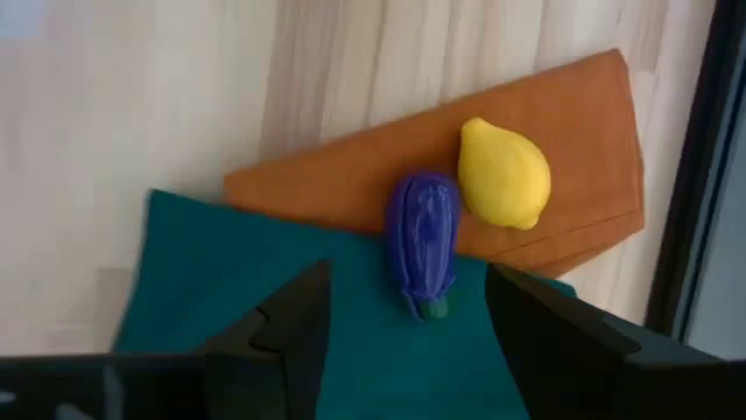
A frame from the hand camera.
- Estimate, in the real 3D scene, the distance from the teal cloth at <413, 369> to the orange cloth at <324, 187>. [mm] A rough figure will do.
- approx. 108 millimetres
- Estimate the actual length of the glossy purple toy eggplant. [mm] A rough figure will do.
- approx. 71 millimetres
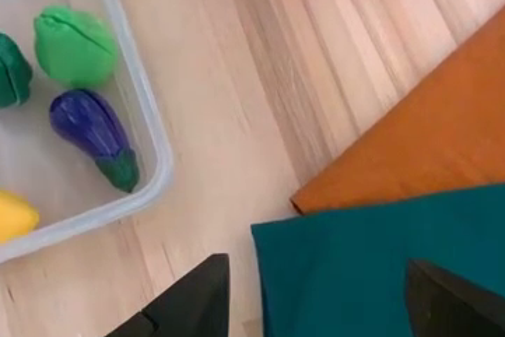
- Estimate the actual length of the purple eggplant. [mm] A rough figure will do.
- approx. 64 millimetres
